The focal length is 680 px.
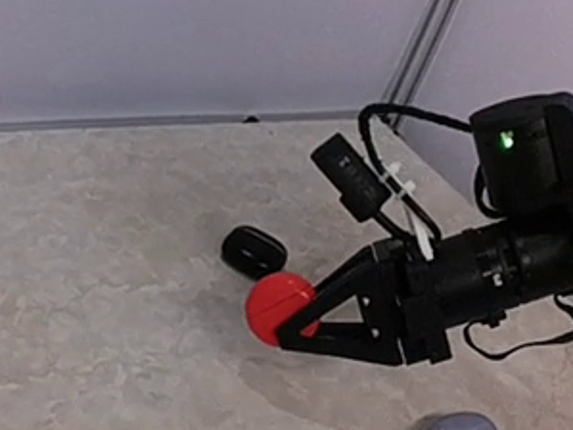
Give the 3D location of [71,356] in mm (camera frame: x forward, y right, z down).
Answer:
(436, -144, 97)

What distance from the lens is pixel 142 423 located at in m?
0.42

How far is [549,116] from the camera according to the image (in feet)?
1.26

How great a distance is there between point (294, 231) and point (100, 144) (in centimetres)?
20.6

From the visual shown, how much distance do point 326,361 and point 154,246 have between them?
0.556ft

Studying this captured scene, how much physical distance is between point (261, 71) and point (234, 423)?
475 mm

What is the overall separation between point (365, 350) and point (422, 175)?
0.46 meters

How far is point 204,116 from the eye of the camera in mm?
791

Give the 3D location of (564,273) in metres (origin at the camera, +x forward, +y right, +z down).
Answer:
(0.395, 0.172, 0.038)

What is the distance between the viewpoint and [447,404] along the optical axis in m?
0.53

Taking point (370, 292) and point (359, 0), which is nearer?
point (370, 292)

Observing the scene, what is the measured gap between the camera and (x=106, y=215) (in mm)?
564

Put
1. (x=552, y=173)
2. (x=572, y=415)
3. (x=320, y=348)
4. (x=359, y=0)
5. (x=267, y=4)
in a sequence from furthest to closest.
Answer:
1. (x=359, y=0)
2. (x=267, y=4)
3. (x=572, y=415)
4. (x=320, y=348)
5. (x=552, y=173)

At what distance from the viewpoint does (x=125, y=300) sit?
496 mm

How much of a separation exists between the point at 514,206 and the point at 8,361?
337 millimetres

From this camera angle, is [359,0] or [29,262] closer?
[29,262]

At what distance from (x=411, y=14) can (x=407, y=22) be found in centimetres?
1.2

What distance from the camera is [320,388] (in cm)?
49.4

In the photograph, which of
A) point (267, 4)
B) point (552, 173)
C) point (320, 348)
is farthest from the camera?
point (267, 4)

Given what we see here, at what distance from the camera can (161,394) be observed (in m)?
0.44

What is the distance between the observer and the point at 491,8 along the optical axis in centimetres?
84.2

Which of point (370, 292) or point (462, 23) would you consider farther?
point (462, 23)

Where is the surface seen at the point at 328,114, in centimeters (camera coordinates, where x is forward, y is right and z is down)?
(89.7, 5.7, -13.4)
